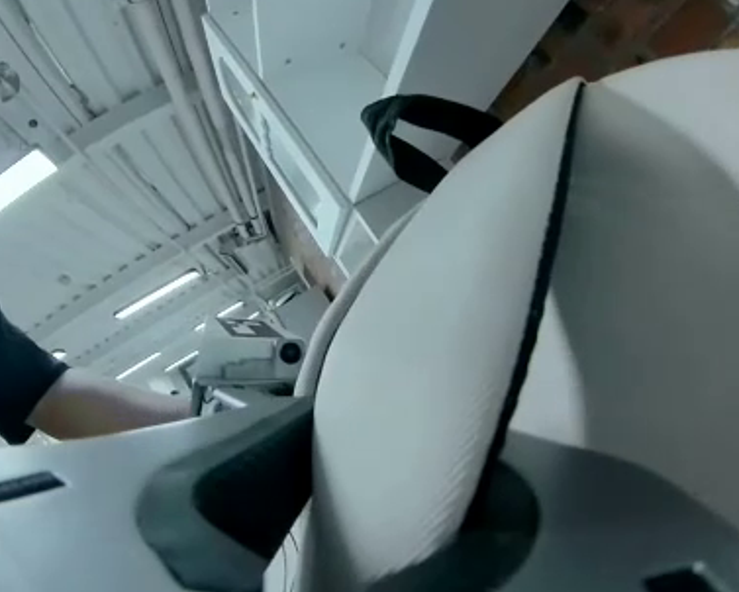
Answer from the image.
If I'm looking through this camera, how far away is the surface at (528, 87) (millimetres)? 375 mm
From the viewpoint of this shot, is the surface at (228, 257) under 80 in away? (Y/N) N
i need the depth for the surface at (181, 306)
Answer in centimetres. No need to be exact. 379 cm
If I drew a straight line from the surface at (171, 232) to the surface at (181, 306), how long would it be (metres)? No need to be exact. 1.32 m
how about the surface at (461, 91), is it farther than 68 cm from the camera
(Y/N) N
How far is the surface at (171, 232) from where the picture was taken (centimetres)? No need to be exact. 291 cm
